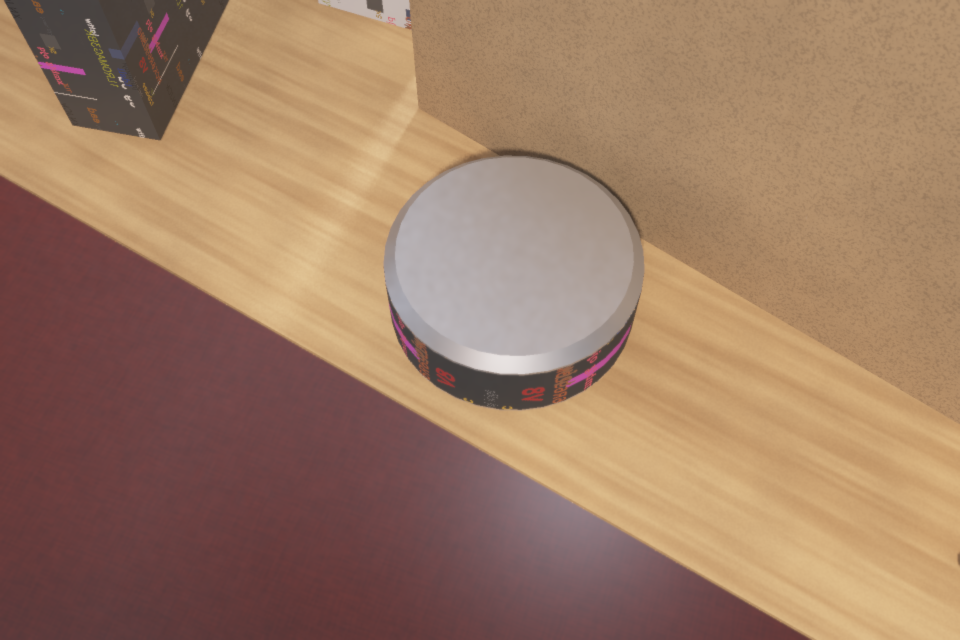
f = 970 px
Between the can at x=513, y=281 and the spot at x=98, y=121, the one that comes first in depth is the can at x=513, y=281.
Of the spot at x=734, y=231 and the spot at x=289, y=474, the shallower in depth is the spot at x=734, y=231.
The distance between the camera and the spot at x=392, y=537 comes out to 125.3 cm.
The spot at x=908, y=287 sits 29.0 cm from the camera.
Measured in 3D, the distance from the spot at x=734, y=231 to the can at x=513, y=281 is 7.7 cm.
